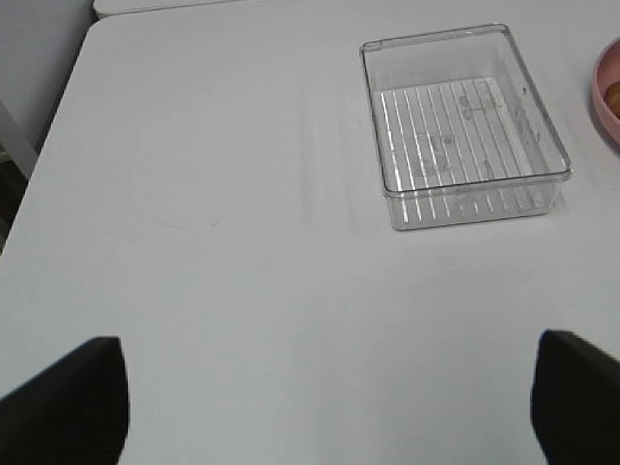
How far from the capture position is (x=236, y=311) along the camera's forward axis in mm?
421

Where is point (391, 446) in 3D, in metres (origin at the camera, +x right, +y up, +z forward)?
(0.048, -0.126, 0.347)

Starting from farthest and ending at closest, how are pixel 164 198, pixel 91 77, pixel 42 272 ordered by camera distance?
1. pixel 91 77
2. pixel 164 198
3. pixel 42 272

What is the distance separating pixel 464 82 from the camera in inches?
21.63

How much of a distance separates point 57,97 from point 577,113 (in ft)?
1.705

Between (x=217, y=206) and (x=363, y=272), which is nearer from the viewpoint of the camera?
(x=363, y=272)

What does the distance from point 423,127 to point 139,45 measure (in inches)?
13.28

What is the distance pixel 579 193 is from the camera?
1.475 feet

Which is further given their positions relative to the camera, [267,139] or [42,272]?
[267,139]

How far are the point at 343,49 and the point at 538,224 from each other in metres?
0.287

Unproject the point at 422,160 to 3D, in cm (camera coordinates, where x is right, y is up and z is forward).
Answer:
(9.6, 6.1, 49.2)

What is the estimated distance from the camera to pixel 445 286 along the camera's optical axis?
1.354 ft

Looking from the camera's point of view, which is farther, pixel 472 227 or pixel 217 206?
pixel 217 206

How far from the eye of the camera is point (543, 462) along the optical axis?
331 millimetres

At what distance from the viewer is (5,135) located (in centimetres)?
57.2

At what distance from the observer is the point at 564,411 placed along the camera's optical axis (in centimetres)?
10.7

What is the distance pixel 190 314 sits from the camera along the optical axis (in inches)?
16.72

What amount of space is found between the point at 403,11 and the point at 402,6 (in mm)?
11

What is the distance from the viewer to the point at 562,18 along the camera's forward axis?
0.594 meters

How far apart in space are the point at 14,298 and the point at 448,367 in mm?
323

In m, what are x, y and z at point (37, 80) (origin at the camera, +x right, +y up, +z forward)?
(-0.273, 0.153, 0.598)

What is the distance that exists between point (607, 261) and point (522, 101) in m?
0.152

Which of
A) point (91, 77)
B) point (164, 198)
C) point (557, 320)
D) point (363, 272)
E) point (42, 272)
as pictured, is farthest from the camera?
point (91, 77)
